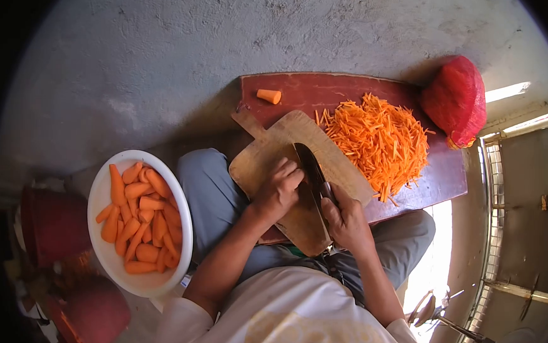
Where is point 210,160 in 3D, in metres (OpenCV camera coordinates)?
(-0.137, -0.025, 0.405)

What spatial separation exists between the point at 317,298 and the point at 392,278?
0.256 m

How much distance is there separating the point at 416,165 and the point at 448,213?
39.51 inches

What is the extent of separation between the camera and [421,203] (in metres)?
0.475

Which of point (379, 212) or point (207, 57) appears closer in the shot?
point (207, 57)

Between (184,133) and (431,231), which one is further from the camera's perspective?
(184,133)

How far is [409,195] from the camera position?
0.477m

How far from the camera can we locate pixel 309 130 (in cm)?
44.8

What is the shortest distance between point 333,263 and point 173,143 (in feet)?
2.929

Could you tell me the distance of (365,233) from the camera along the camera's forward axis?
0.301m

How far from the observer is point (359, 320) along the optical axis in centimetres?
21.3

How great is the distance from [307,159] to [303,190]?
71mm

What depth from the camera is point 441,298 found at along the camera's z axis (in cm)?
77.8

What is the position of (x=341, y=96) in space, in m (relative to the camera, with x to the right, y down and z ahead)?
(0.189, -0.216, 0.498)

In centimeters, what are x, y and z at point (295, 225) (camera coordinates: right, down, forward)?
(4.9, 12.0, 42.1)

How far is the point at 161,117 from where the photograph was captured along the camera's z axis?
24.54 inches

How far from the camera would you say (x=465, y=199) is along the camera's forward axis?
0.978m

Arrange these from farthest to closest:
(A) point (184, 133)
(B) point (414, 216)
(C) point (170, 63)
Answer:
(A) point (184, 133) > (B) point (414, 216) > (C) point (170, 63)

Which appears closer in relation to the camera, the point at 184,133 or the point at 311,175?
the point at 311,175

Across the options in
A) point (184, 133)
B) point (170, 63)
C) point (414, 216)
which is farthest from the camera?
point (184, 133)

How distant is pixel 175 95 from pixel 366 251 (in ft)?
2.137

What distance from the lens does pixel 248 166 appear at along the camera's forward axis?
0.428 meters

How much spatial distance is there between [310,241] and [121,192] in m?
0.518
